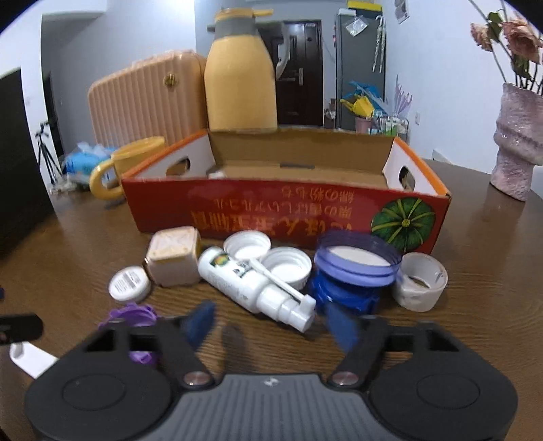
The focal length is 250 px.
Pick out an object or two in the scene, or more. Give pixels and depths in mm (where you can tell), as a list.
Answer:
- white tape roll [421,285]
- cream square container [173,260]: 190 mm
- white round puck [130,284]: 194 mm
- blue lid [353,263]: 173 mm
- red cardboard box [272,217]: 223 mm
- pink vase [519,142]

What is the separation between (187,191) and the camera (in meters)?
0.224

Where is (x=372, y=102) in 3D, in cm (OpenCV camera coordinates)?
(99.1, -142.2, 208.1)

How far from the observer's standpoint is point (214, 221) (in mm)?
240

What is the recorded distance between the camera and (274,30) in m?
3.280

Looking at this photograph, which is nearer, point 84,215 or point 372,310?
point 372,310

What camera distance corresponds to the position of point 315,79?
3.696 meters

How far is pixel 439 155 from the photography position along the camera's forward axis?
1.114 meters

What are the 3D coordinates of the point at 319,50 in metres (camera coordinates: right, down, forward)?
(0.820, -3.375, 3.349)

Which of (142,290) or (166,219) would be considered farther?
(166,219)

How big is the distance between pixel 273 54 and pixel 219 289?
15.909 ft

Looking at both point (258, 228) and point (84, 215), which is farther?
point (84, 215)

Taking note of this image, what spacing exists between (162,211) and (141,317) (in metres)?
0.126

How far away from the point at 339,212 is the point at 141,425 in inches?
7.80

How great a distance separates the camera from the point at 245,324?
17.4 centimetres

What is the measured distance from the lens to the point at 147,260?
18.8 centimetres

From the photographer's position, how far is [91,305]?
0.186m

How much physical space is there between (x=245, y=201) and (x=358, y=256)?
0.105m
